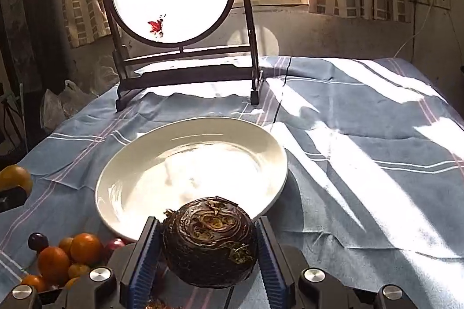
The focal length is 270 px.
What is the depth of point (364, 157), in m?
0.355
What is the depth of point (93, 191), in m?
0.380
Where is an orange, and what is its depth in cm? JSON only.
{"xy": [86, 250], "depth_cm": 26.7}
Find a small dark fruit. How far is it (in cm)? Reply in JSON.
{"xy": [36, 240], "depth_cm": 29.3}
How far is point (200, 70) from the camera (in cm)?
63.2
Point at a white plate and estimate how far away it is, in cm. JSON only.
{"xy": [176, 164], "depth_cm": 41.1}
